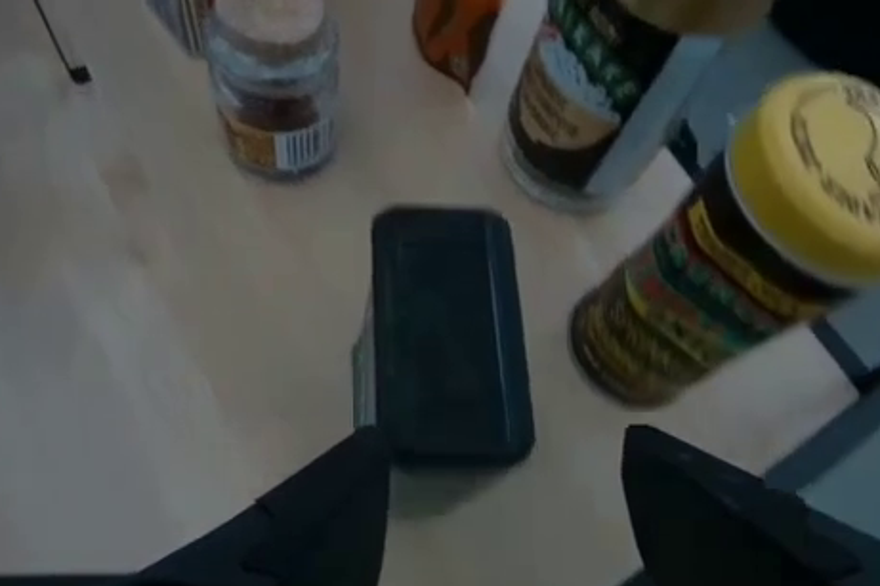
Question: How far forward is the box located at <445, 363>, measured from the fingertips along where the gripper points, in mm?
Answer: 16 mm.

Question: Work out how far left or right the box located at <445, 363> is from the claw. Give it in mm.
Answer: Left: 12 mm.

